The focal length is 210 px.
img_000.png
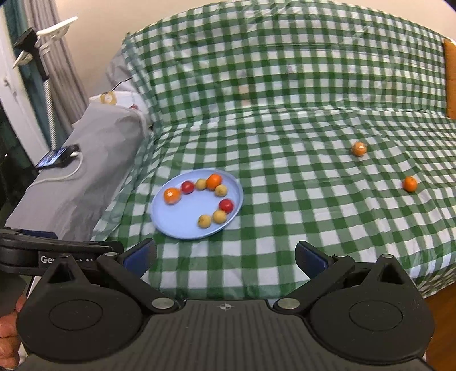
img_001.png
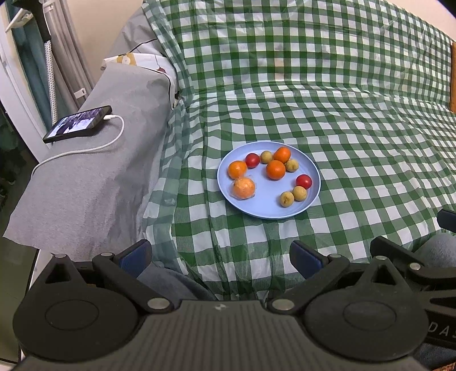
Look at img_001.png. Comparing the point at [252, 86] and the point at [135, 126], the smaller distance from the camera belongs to the point at [135, 126].
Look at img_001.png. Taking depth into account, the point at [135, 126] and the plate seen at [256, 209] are 277 mm apart.
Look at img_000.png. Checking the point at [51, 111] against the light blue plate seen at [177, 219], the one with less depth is the light blue plate seen at [177, 219].
